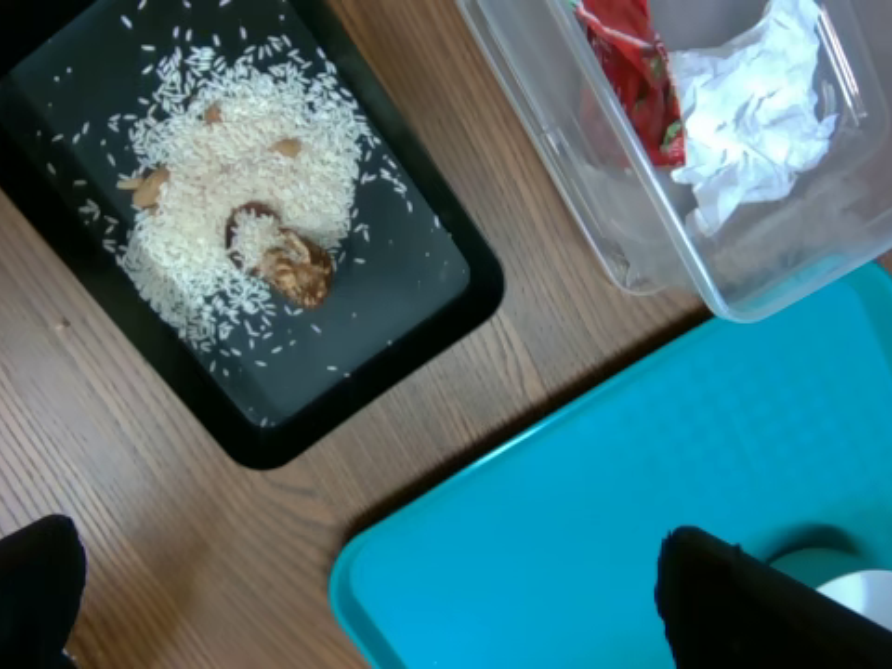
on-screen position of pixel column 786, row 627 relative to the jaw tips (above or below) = below
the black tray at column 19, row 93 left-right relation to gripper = left
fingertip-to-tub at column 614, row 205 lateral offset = 141mm right
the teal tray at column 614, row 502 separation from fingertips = 360mm
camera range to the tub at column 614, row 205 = 356mm
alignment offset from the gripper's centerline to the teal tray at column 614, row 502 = 162mm right, 208mm down
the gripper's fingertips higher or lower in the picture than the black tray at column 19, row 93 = lower
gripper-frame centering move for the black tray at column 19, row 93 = 192mm left, 48mm up
